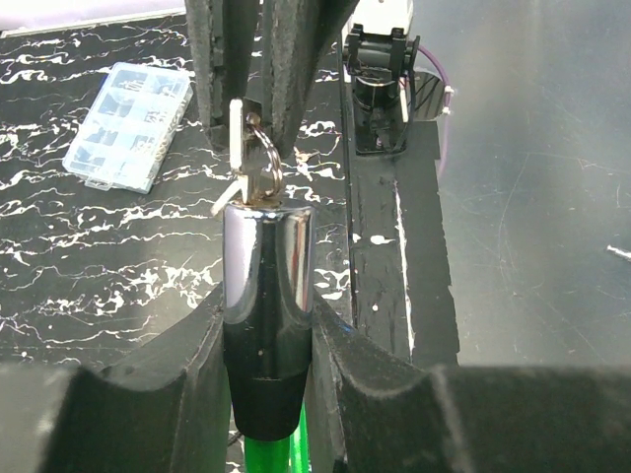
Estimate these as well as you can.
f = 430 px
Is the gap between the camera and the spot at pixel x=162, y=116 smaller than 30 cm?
nope
